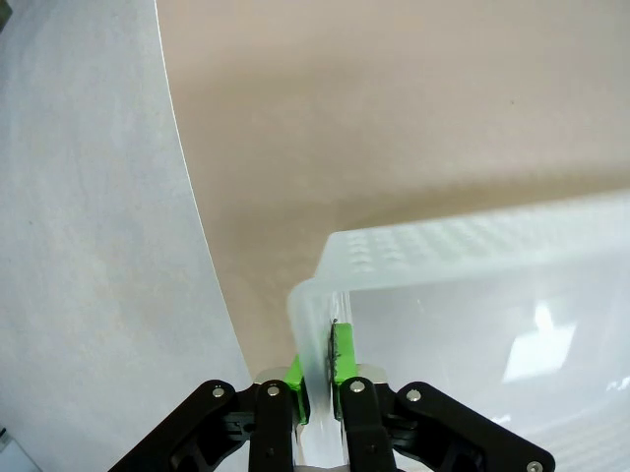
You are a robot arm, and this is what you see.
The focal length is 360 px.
Q: How much more depth does the spot at (113, 393) have than the spot at (81, 250)? Measure in inches. Answer in a sentence.
A: The depth of the spot at (113, 393) minus the depth of the spot at (81, 250) comes out to 9.4 inches.
Q: In terms of distance from the camera, does the spot at (62, 225) exceed the spot at (573, 222)? Return a boolean.
A: True
Q: nearer the camera? the spot at (317, 375) or the spot at (484, 279)
Answer in a sentence.
A: Between the spot at (317, 375) and the spot at (484, 279), the one that comes first in depth is the spot at (317, 375).
